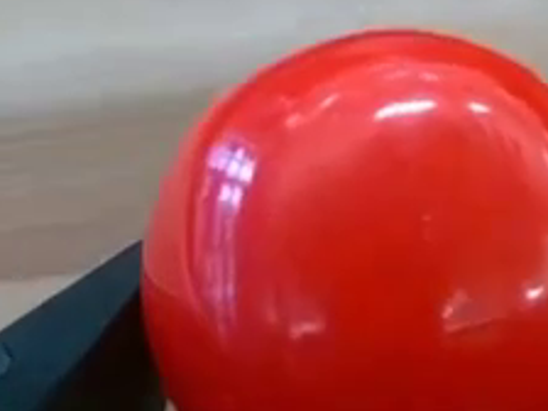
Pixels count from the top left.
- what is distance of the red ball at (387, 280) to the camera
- 7.1 cm
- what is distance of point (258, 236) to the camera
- 7.4 cm
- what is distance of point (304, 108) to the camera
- 7.8 cm
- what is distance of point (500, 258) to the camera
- 7.2 cm
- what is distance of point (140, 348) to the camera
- 8.9 cm
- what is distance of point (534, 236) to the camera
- 7.3 cm
